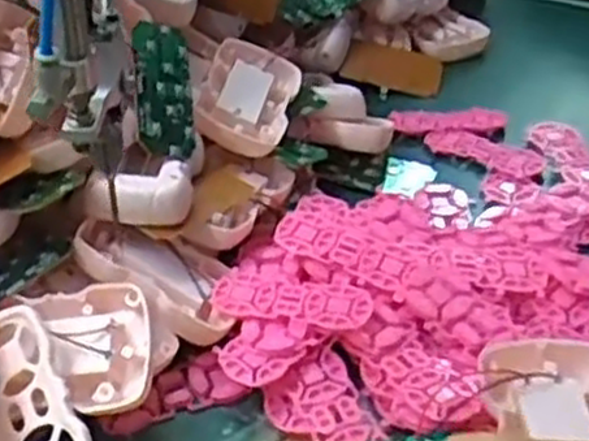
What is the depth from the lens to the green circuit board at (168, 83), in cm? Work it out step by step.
Edge pixels: (157, 23), (168, 160)
True size parallel to the image plane ≈ 7.4 cm
Apparent size = √((168 - 157)² + (160 - 23)²) = 137 px
Focal length ≈ 890 px
Depth = focal length × true size / apparent size = 890 × 7.4 / 137 = 48.1 cm
